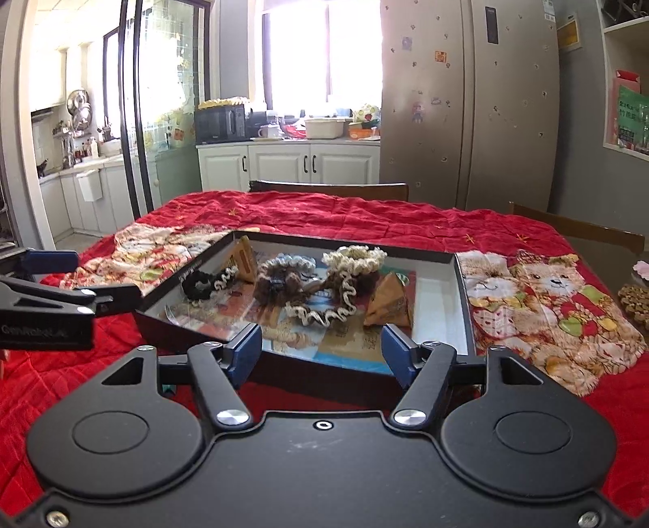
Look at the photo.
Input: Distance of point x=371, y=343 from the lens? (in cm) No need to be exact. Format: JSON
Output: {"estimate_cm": 27}
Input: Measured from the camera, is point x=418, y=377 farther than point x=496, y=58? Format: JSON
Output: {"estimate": false}
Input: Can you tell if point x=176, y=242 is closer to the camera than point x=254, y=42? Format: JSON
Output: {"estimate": true}
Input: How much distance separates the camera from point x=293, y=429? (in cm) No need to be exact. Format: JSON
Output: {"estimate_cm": 5}
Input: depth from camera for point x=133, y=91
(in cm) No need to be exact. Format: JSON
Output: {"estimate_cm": 141}
